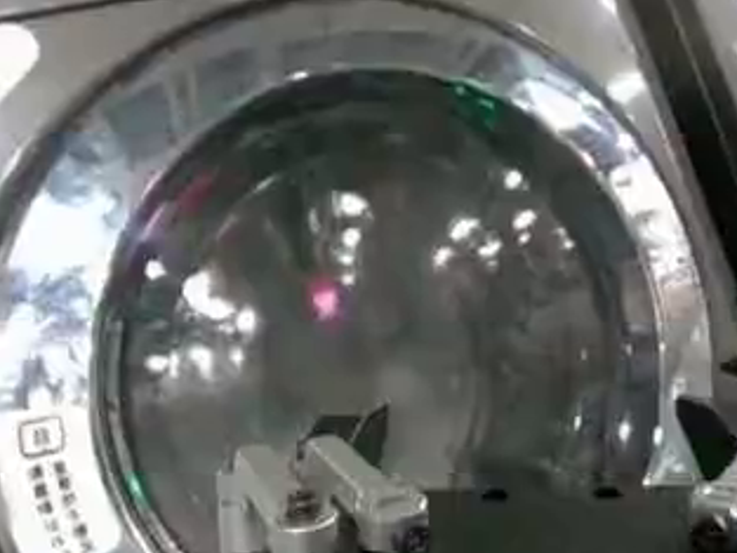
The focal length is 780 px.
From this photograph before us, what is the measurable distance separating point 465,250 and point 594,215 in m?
0.117

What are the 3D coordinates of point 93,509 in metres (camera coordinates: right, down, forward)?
(-0.168, 0.145, 0.530)

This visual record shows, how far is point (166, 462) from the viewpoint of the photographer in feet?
1.833

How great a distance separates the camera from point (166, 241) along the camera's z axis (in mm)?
567

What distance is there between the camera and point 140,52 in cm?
58.0

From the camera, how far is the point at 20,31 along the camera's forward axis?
1.878 ft

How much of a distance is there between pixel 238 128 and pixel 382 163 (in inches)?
4.54

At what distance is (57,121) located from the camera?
561mm

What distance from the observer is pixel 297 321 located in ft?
1.972

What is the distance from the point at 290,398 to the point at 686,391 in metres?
0.331

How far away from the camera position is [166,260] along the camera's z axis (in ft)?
1.868

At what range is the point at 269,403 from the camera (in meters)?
0.587

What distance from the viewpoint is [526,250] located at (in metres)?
0.649

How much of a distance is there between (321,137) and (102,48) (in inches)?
6.39

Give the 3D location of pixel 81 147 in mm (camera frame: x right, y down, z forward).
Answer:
(-185, -86, 547)

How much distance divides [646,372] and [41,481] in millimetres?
449

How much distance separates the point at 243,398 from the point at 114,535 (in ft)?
0.379

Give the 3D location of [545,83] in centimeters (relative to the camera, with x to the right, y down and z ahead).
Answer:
(15.0, -16.4, 64.0)
